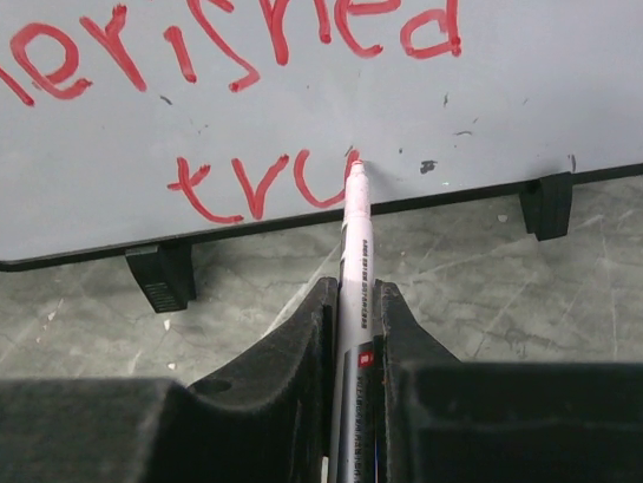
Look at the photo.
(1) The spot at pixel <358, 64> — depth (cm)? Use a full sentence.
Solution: The spot at pixel <358, 64> lies at roughly 15 centimetres from the camera.
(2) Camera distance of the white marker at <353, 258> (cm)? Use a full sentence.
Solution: The depth of the white marker at <353, 258> is 15 centimetres.
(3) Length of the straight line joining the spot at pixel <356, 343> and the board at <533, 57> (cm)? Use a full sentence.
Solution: The segment joining the spot at pixel <356, 343> and the board at <533, 57> has a length of 10 centimetres.
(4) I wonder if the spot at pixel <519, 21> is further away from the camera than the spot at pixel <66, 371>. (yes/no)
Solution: no
